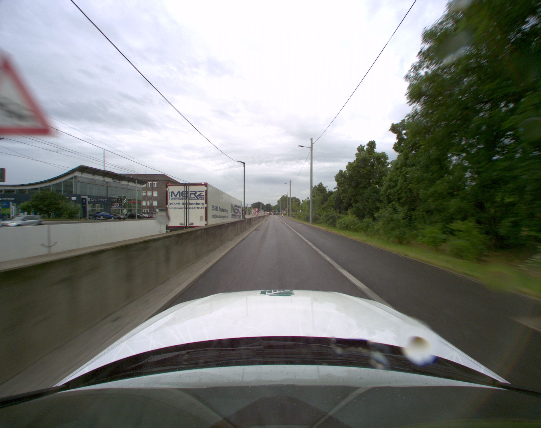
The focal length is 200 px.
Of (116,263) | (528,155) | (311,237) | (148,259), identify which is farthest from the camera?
(311,237)

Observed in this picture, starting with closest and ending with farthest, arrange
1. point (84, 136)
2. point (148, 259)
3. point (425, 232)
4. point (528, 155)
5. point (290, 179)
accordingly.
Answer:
point (84, 136) → point (148, 259) → point (528, 155) → point (425, 232) → point (290, 179)

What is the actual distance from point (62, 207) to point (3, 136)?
54.9 meters

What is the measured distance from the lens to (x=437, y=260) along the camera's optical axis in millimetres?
5736

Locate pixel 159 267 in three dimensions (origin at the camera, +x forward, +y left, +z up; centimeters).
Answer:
(408, 231, -109)

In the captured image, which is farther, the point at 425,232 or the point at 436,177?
the point at 436,177

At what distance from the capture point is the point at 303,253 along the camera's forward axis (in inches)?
294

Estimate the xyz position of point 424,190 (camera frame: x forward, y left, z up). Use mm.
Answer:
(13211, -9785, 1465)

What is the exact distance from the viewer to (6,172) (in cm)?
2263

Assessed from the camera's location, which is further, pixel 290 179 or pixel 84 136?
pixel 290 179

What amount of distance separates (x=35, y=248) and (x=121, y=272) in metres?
11.6

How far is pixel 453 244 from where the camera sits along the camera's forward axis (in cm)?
716

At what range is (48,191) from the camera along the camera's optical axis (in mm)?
39243

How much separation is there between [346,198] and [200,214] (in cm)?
2026

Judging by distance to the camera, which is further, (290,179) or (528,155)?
(290,179)

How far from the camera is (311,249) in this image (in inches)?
327

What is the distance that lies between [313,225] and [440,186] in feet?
39.1

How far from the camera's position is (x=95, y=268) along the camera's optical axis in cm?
249

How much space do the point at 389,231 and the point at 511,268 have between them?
490 centimetres

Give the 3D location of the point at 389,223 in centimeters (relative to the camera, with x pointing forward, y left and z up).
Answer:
(1069, -607, -57)

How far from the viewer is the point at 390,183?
17.3 meters

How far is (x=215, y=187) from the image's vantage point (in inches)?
570

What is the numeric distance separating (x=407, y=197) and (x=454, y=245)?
9.68m
